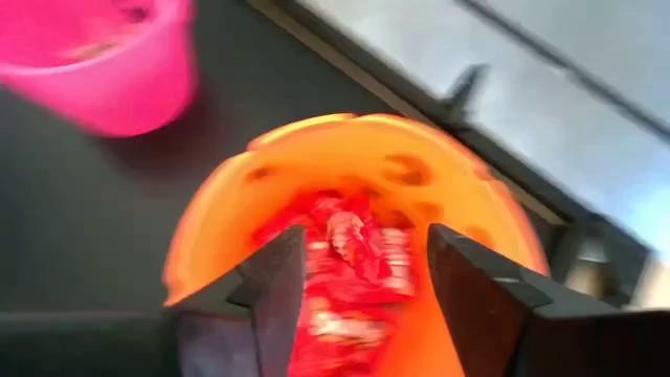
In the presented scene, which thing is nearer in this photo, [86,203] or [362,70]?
[86,203]

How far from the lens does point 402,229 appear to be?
263 mm

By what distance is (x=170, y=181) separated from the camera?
0.968 feet

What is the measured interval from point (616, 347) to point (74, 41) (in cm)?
39.6

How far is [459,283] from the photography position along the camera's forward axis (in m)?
0.09

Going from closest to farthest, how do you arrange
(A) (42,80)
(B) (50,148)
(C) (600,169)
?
(A) (42,80) < (B) (50,148) < (C) (600,169)

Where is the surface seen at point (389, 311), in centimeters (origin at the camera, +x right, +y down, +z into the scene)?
(4.1, 9.1, 24.8)

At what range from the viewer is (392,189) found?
0.25 metres

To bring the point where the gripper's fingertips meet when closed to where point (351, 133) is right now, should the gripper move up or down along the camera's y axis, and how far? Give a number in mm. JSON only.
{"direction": "up", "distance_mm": 49}

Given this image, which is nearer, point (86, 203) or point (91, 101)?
point (91, 101)

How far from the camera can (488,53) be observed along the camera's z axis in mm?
1508

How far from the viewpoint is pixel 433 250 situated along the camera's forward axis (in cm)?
10.0

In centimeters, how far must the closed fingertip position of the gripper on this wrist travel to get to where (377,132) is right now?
10.1

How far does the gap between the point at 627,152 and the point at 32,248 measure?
1.93 metres

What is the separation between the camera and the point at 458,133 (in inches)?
12.99

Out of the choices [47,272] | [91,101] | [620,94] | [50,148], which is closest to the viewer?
[91,101]

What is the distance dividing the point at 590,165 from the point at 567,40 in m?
0.64

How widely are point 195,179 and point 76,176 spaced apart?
97 mm

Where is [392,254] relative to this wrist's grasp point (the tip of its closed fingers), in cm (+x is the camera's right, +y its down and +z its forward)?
(3.3, 3.2, 14.4)

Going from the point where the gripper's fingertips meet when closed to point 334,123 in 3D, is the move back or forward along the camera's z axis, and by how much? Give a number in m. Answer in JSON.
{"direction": "forward", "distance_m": 0.077}

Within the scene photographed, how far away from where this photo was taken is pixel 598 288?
0.31 meters

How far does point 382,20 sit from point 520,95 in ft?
2.24

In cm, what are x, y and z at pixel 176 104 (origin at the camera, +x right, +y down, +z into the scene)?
(-13.8, -7.2, 29.7)

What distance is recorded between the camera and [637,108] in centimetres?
153.0

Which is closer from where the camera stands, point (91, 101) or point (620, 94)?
point (91, 101)

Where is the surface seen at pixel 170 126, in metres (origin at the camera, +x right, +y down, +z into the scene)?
(-0.150, -0.055, 0.310)

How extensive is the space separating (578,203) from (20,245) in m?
0.49
